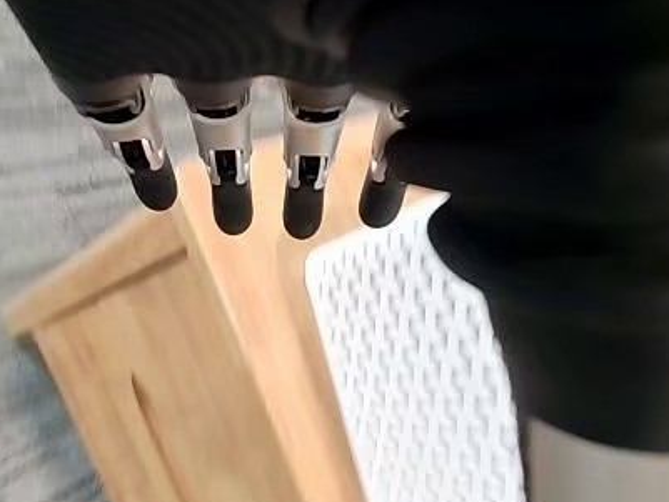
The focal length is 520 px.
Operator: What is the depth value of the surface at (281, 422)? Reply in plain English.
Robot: The depth of the surface at (281, 422) is 0.324 metres.
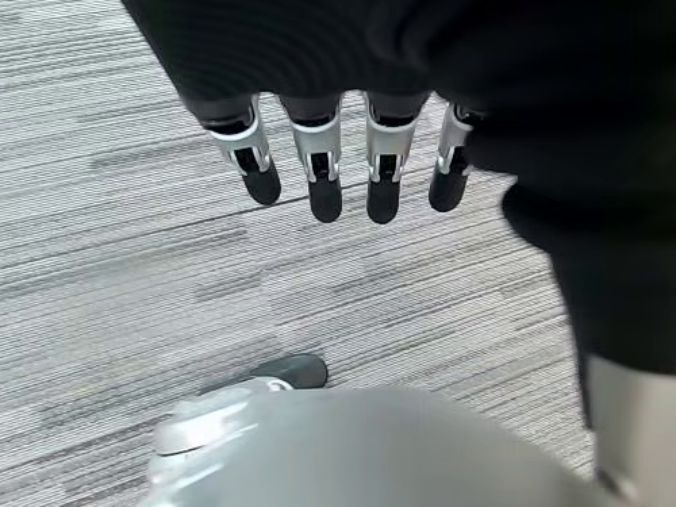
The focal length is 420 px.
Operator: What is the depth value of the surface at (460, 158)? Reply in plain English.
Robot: The depth of the surface at (460, 158) is 0.141 metres.
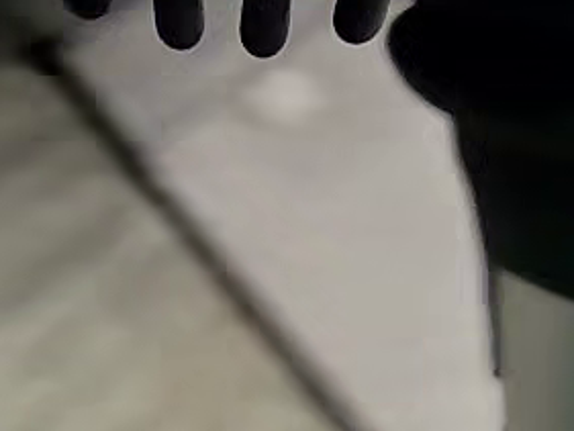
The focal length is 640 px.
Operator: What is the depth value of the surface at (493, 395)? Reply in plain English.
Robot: The depth of the surface at (493, 395) is 1.174 metres.
